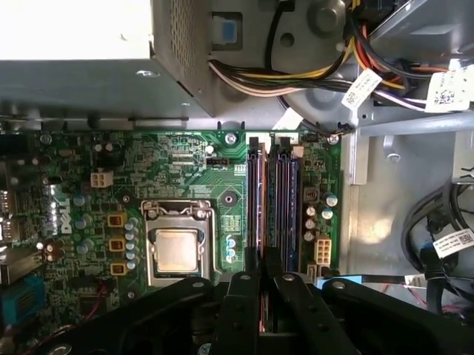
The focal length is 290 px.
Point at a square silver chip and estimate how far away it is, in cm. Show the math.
Pixel: (176, 255)
Opposite edges: (155, 251), (198, 251)
Apparent size = 198 - 155 = 43 px
Real size ~ 3.1 cm
Depth = focal length * real size / apparent size = 290 * 3.1 / 43 = 20.9 cm
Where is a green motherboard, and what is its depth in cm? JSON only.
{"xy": [132, 212], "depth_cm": 21.4}
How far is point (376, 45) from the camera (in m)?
0.17
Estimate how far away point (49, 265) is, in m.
0.22
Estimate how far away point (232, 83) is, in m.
0.19
